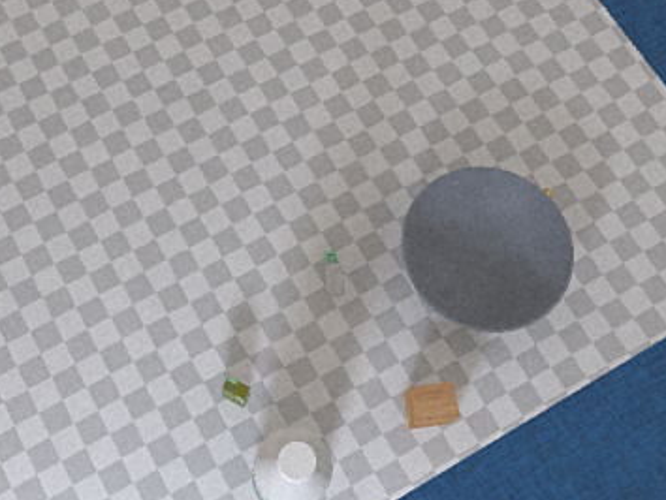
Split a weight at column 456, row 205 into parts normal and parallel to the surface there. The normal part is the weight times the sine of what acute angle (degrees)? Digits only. 49
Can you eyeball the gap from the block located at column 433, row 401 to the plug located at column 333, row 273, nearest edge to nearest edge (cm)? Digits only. 11.4
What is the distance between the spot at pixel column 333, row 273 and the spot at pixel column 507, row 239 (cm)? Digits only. 18.8
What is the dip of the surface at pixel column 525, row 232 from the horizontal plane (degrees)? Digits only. 40
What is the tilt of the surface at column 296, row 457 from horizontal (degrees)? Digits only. 0
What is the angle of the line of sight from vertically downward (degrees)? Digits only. 17
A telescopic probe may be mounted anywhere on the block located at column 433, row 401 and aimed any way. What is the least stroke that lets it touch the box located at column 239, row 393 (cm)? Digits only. 15.2
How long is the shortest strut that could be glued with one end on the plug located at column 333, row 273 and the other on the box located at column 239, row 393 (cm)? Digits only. 12.9
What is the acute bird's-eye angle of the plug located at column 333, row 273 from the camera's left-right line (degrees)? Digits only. 81
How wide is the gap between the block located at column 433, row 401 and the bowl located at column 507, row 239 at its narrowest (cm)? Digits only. 5.3
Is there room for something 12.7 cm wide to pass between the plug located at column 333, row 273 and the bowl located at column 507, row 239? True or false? False
